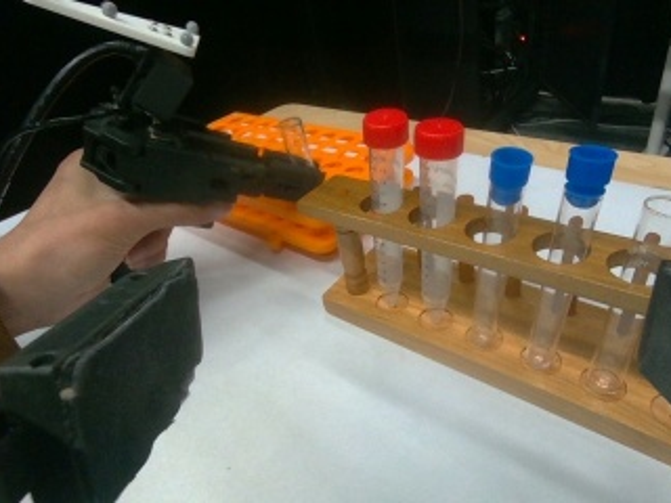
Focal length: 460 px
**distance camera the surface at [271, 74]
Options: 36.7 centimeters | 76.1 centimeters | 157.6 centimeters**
157.6 centimeters

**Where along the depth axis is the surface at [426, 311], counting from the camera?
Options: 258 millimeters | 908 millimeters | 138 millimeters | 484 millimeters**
258 millimeters

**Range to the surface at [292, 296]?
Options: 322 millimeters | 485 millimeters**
322 millimeters

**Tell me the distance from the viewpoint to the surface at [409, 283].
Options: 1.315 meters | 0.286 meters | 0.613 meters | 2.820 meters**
0.286 meters

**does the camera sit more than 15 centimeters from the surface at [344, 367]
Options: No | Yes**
Yes

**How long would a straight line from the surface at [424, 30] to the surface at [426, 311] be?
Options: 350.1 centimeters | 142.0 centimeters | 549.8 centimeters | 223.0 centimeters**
142.0 centimeters

